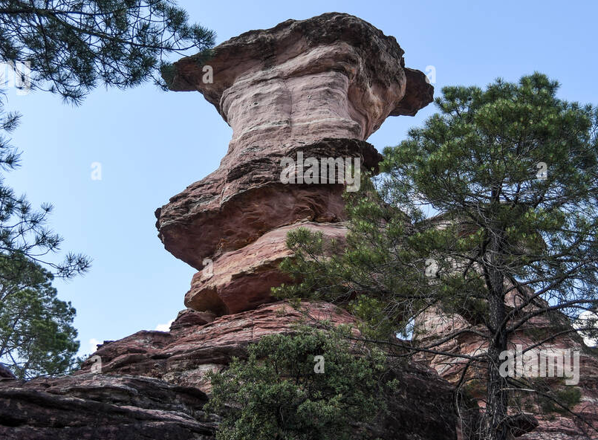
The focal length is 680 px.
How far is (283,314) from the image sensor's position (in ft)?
61.1

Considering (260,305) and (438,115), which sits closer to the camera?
(438,115)

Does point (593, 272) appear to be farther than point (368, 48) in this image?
No

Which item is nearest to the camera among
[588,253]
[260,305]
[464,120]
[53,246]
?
[53,246]

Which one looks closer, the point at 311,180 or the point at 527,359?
the point at 527,359

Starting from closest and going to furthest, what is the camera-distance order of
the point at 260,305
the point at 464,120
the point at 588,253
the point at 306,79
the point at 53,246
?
the point at 53,246 < the point at 588,253 < the point at 464,120 < the point at 260,305 < the point at 306,79

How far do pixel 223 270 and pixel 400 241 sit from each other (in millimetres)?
8232

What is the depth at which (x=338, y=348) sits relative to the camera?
1226cm

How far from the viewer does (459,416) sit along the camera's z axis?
14.9 metres

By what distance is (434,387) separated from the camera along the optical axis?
1610cm

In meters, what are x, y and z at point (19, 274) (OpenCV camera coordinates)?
(-3.87, 0.76, 9.58)

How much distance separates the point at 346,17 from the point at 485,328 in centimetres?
1559

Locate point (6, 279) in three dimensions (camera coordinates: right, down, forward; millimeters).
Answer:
(-4227, 862, 9986)

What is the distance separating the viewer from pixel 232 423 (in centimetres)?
1163

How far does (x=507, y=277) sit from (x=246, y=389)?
22.2ft

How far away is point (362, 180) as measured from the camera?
1705 centimetres

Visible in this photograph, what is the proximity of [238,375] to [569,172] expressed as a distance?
8.45m

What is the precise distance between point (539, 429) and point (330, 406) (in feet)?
36.6

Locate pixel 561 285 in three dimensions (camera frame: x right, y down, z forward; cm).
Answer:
(563, 139, 1441)

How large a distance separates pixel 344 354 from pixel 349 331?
1.16 metres

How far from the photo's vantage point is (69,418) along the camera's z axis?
11.3 m

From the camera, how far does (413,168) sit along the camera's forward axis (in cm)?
1516

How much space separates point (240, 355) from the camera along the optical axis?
1639 centimetres
